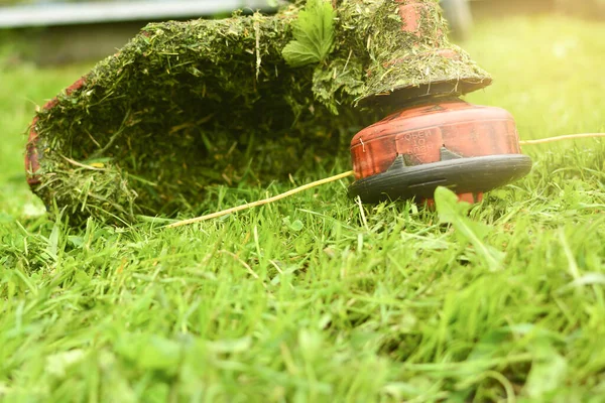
The black plastic disc has a depth from the camera of 17.7 inches.
The green leaf at 465,226 has a depth from the camera of 16.6 inches.
The trimmer head at 438,153 has a depth from the camera of 18.0 inches.
The red plastic housing has a depth from the camera of 18.0 inches.
